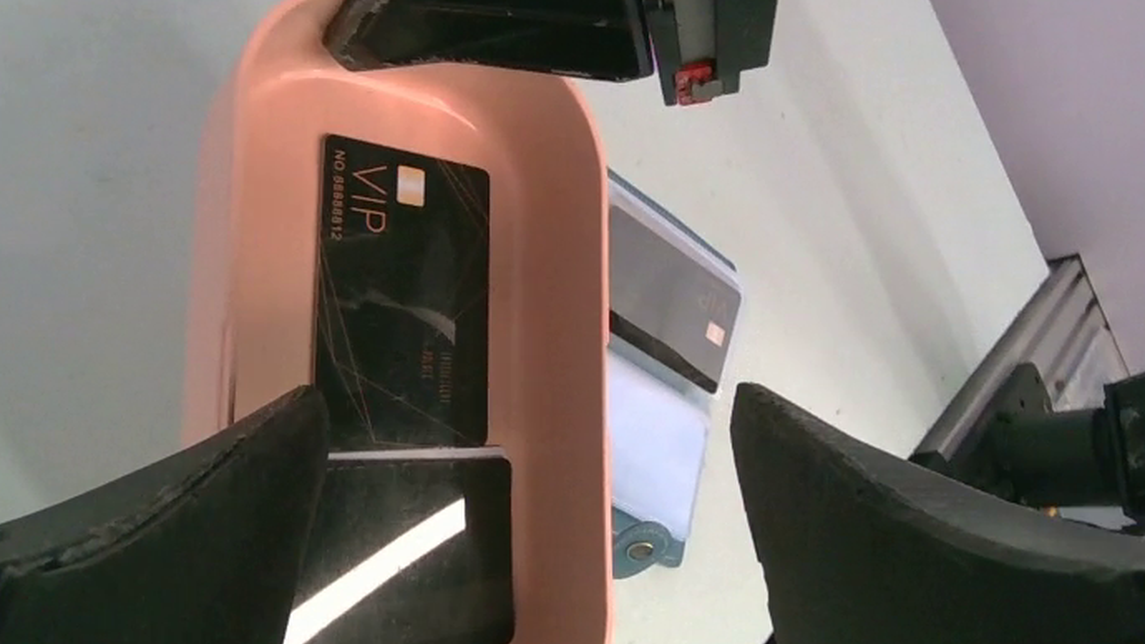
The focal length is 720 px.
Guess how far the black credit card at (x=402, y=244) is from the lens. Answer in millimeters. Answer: 201 mm.
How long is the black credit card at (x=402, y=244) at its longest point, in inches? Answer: 3.3 in.
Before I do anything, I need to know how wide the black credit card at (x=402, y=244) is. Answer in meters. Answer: 0.049 m.
